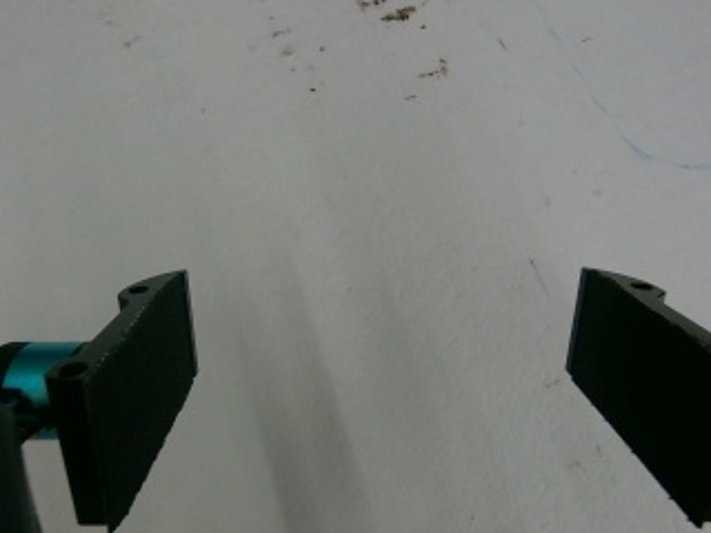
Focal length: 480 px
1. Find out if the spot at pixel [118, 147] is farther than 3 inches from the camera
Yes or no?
yes
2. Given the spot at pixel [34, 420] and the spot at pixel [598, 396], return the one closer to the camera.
The spot at pixel [34, 420].
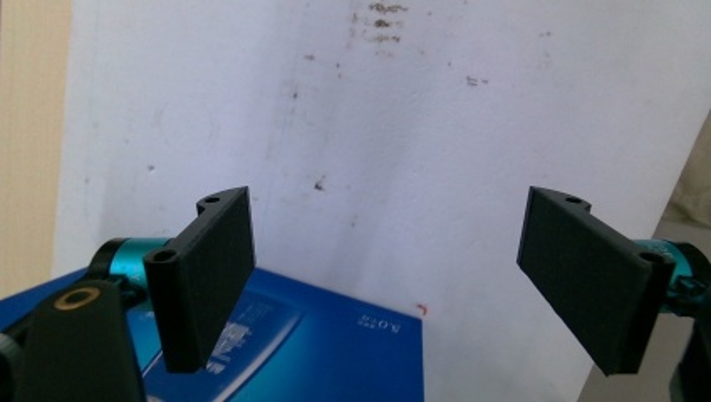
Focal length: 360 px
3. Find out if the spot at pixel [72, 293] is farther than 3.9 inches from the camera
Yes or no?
no
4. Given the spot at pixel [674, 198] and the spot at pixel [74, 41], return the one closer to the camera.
The spot at pixel [74, 41].
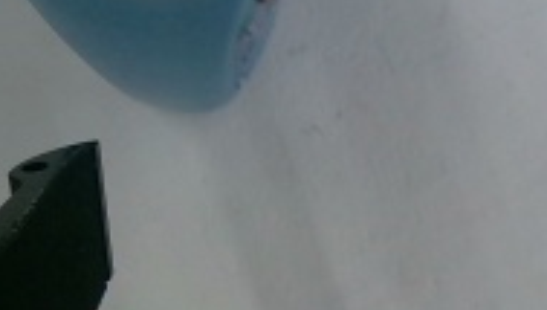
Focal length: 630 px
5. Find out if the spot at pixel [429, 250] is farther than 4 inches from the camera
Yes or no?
yes
